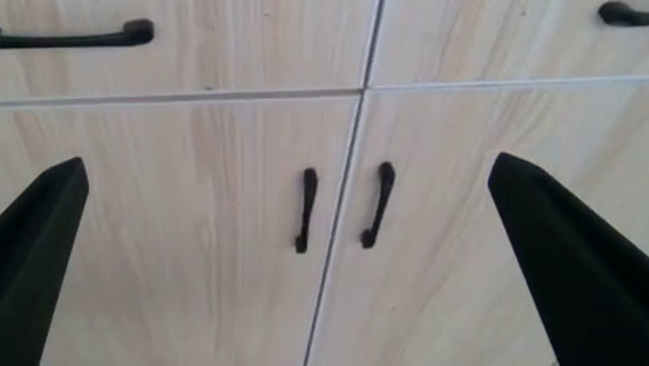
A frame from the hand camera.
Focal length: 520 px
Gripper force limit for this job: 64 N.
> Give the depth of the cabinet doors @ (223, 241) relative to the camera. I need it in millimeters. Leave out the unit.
590
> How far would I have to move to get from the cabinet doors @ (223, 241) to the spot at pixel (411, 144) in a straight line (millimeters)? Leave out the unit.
234
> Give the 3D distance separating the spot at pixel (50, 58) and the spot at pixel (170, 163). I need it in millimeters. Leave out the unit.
145
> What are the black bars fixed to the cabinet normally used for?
Pulling doors and drawers open
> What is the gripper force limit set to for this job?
The gripper force limit is 64 N.
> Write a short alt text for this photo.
Black gripper fingers in front of a pale wood-grain cabinet with black handles.
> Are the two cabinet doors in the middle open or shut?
Both cabinet doors are shut.
